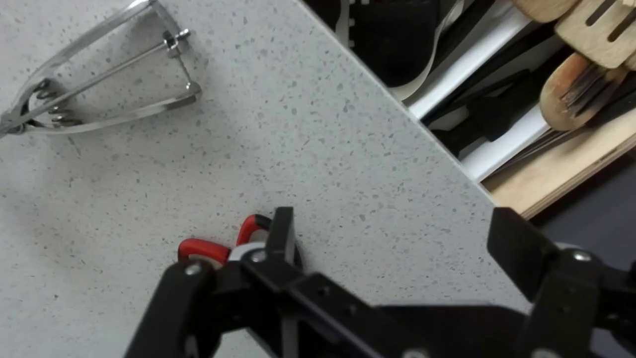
the point at (459, 319) or the point at (226, 166) farther away: the point at (226, 166)
the point at (63, 216) observed depth: 274 mm
farther from viewpoint the point at (111, 38) vs the point at (452, 57): the point at (452, 57)
depth at the point at (220, 274): 113 mm
the point at (394, 156) camera depth: 248 mm
Distance (the point at (111, 38), the point at (459, 319)): 230 mm
